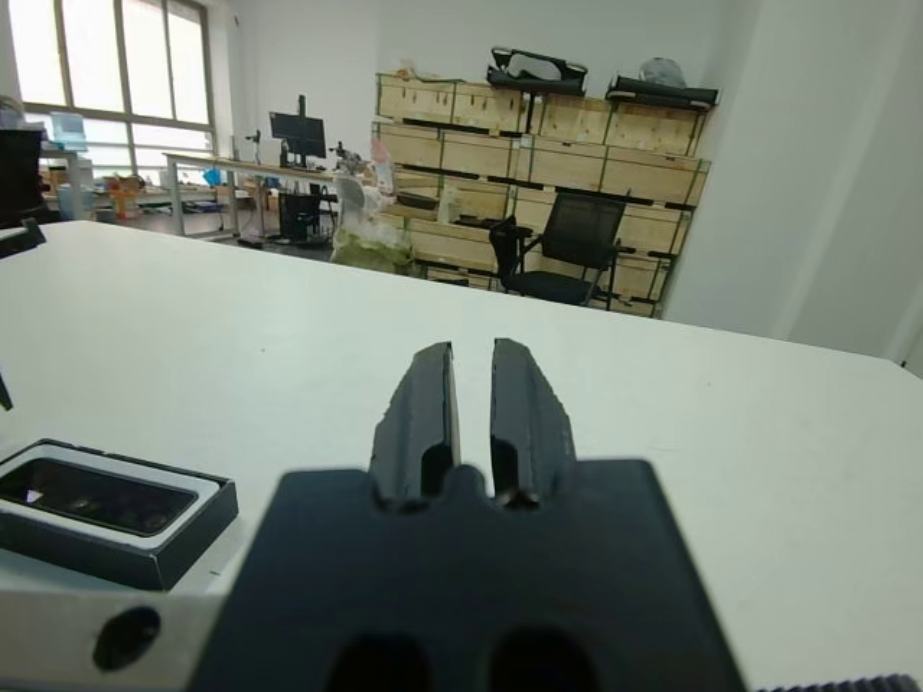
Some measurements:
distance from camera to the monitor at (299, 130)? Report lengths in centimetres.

345.1 cm

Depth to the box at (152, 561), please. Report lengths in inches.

6.4 in

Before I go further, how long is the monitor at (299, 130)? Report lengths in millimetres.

424 mm

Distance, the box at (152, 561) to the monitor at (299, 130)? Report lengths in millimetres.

4071 mm

